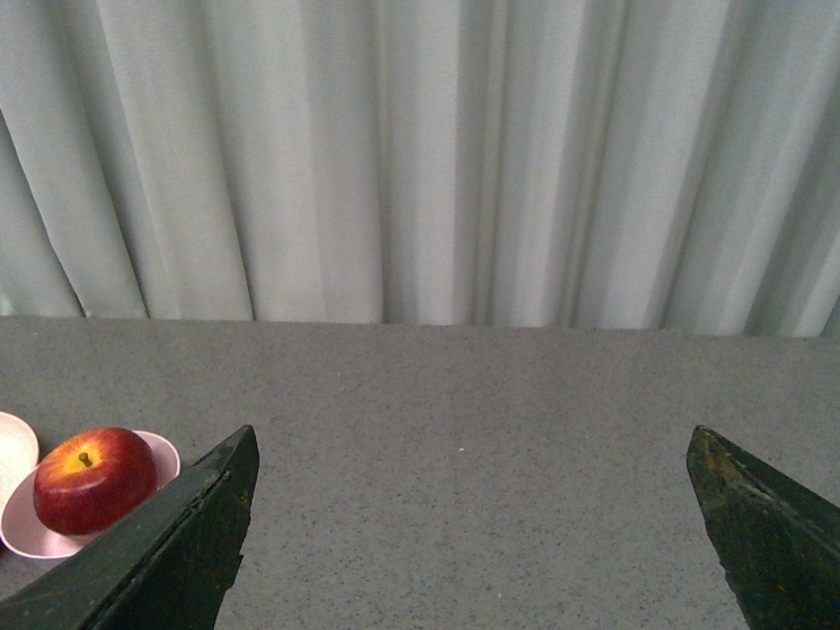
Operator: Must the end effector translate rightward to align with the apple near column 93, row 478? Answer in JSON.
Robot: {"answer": false}
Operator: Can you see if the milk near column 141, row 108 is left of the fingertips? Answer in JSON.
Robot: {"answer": null}
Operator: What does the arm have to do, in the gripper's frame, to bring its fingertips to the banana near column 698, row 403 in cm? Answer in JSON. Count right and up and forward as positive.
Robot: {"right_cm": null, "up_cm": null, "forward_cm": null}
